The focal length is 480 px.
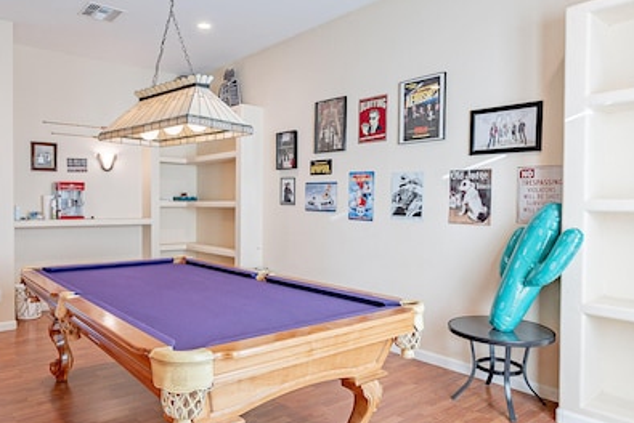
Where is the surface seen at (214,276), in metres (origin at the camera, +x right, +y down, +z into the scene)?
(-0.73, 0.46, 3.27)

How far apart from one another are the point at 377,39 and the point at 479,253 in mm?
2073

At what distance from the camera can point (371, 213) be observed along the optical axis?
4444 mm

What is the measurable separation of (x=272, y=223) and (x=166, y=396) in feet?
12.9

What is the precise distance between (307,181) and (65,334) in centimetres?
279

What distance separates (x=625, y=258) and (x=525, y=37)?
1.59 metres

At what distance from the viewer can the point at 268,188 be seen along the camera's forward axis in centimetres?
549

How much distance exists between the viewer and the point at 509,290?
3151 mm

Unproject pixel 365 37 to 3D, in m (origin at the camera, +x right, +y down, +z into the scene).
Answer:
(0.41, -1.60, 4.47)

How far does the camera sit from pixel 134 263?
146 inches

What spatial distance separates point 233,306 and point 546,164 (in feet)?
7.63

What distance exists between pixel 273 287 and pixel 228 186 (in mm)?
3466

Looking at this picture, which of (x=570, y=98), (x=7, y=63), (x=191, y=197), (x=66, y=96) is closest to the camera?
(x=570, y=98)

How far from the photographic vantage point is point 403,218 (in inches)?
165

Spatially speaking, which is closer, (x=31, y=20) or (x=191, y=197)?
(x=31, y=20)

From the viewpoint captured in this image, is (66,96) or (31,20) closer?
(31,20)

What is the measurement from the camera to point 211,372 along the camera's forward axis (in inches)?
62.1

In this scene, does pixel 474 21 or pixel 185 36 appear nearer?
pixel 474 21

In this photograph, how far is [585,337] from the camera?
301 cm

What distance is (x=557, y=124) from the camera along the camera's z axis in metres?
3.35

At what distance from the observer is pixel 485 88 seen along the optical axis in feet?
12.1

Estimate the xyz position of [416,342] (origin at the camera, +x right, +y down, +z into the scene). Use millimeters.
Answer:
(452, 617, 2318)

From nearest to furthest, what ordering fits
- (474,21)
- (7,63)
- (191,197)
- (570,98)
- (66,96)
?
(570,98), (474,21), (7,63), (66,96), (191,197)
